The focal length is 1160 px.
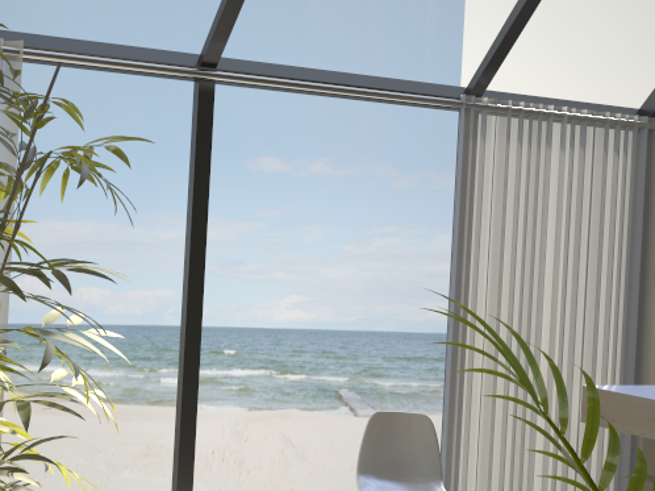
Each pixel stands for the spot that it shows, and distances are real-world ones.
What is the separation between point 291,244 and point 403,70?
2.83 metres

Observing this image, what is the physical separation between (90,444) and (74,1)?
5.80 meters

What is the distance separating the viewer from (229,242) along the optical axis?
15624 millimetres

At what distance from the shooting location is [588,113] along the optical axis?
5.83 meters

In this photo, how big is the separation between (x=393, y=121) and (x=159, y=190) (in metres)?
3.35

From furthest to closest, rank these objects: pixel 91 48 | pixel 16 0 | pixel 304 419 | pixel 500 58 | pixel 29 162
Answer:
pixel 304 419, pixel 16 0, pixel 500 58, pixel 91 48, pixel 29 162

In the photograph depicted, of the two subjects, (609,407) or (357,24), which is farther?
(357,24)

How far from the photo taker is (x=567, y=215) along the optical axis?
574 cm

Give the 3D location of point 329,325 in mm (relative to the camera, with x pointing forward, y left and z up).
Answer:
(15963, -17, -1092)

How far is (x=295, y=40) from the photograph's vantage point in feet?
51.9

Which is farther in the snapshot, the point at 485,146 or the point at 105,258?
the point at 105,258

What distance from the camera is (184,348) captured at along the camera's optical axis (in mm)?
4913

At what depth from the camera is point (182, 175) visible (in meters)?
15.4

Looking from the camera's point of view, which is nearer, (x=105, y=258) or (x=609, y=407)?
(x=609, y=407)

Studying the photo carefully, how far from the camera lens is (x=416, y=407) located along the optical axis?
1620 cm

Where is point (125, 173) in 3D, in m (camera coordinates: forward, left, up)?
(15.20, 2.67, 0.96)

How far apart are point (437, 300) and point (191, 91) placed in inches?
174

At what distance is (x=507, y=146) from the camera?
18.2ft

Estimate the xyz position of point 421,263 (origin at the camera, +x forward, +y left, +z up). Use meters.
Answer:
(16.18, -1.27, -0.25)

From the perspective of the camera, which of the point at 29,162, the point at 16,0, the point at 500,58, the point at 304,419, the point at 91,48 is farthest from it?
the point at 304,419

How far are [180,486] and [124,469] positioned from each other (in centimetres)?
1073

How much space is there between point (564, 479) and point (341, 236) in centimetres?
1455

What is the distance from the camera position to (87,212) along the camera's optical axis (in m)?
15.1
